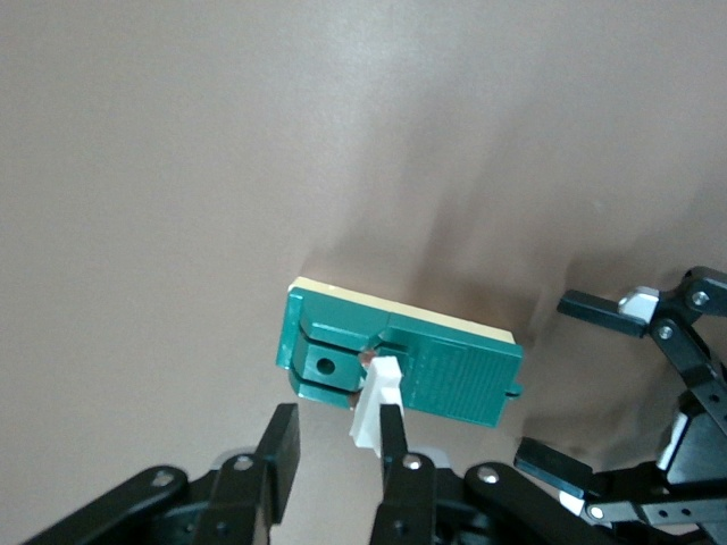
Operator: Determine the distance from pixel <286, 474> to pixel <606, 224>. [m]
Robot: It comes to 0.18 m.
Operator: Check: pixel <286, 281> nearer than 0.1 m to camera?
Robot: no
Operator: Depth to pixel <606, 224>, please. [m]
Robot: Looks like 0.21 m.
Operator: Depth difference? pixel <540, 399> vs. pixel <286, 474>. [m]
Robot: By about 0.10 m.
